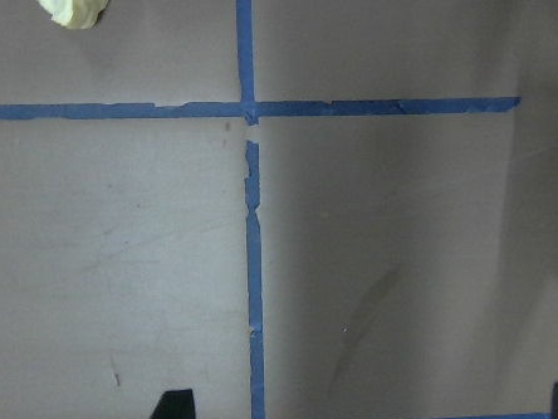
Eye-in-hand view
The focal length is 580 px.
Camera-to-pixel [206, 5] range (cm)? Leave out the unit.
36.1

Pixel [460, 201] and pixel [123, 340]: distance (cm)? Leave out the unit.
24.6

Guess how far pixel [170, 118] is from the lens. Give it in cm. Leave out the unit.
37.5

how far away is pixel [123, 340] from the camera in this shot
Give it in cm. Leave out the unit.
40.6

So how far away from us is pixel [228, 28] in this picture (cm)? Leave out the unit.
36.3

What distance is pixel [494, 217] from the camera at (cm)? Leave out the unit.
38.8

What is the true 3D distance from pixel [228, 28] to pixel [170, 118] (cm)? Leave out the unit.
6.8

